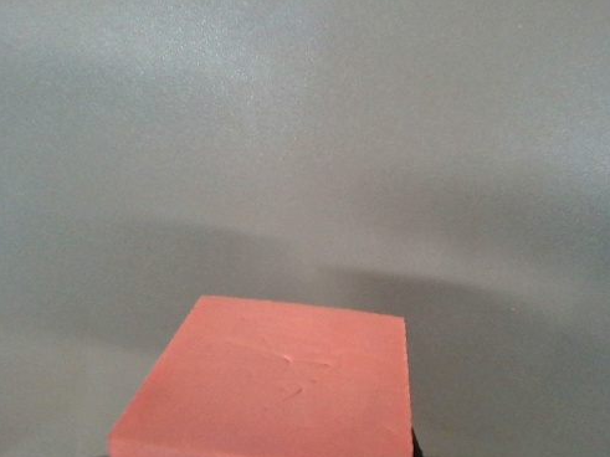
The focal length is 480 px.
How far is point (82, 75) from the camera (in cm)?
23.4
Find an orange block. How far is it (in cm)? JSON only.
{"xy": [268, 421], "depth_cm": 10.1}
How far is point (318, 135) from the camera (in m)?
0.23
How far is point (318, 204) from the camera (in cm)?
23.7
